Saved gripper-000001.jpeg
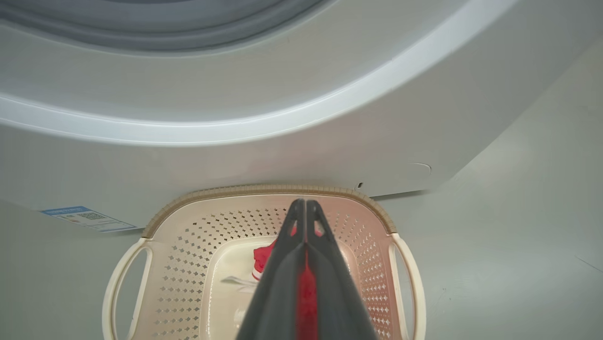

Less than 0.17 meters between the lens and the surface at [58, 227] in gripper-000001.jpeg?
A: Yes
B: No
B

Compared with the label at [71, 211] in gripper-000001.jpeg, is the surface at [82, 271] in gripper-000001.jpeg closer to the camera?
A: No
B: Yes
A

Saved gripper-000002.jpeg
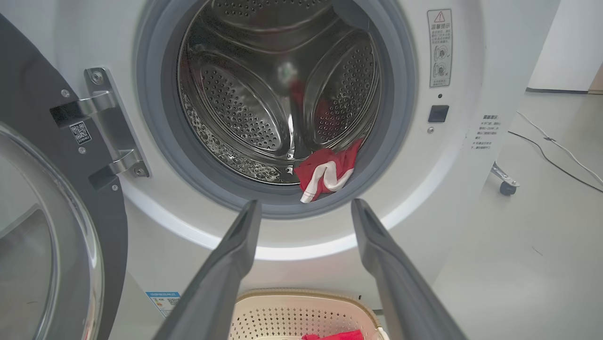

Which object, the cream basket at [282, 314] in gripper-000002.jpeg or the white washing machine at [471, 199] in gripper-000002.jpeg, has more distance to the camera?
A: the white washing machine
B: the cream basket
B

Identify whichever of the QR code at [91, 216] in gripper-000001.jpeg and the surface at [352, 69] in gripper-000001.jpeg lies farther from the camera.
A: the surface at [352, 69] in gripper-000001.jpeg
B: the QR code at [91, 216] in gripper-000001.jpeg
B

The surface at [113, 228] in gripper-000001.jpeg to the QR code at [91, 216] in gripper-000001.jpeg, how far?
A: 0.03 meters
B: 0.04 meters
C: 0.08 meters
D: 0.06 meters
D

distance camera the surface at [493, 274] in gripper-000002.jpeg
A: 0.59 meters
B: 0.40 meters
A

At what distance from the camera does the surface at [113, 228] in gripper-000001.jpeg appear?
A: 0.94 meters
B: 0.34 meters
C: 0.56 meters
B

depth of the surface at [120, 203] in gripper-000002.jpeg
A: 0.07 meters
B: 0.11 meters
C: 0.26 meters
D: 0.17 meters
C

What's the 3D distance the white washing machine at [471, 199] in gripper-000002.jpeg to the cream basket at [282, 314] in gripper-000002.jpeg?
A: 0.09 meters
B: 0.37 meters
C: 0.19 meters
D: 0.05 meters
B

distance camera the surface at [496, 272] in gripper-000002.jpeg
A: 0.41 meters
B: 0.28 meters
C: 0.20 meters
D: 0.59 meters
D

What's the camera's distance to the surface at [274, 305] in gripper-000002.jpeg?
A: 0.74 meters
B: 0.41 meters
B

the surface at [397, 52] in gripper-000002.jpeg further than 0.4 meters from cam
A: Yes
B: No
B

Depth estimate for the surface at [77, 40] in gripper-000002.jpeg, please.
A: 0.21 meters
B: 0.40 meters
A

